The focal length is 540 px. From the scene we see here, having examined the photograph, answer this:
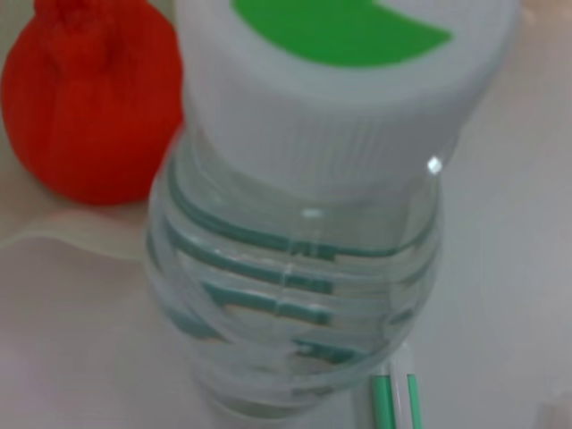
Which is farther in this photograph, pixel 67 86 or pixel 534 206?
pixel 534 206

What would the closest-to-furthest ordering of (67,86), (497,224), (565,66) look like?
(67,86) < (497,224) < (565,66)

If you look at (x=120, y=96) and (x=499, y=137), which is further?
(x=499, y=137)

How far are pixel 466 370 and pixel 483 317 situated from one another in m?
0.022

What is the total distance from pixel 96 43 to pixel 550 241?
201 mm

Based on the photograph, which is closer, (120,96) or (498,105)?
(120,96)

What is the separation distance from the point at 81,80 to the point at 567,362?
0.217 meters

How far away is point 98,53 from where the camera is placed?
203mm

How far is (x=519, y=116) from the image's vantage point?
0.262 meters

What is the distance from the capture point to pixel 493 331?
0.720 feet

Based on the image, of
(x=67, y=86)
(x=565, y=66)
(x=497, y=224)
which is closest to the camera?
(x=67, y=86)

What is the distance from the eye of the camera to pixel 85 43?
199mm

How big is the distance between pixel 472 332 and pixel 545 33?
168 millimetres

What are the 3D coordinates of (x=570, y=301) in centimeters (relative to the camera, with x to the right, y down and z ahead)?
(11.9, 3.5, 22.5)

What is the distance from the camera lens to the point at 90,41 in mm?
200

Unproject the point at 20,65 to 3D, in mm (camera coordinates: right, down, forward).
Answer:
(-105, -61, 222)

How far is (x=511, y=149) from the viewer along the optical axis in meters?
0.254

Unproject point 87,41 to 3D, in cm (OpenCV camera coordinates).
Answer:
(-7.0, -6.4, 19.9)

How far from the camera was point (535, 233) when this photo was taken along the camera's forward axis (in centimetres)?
23.7

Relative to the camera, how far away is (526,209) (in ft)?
0.793

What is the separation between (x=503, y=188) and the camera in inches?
9.66

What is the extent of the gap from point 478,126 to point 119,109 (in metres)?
0.163
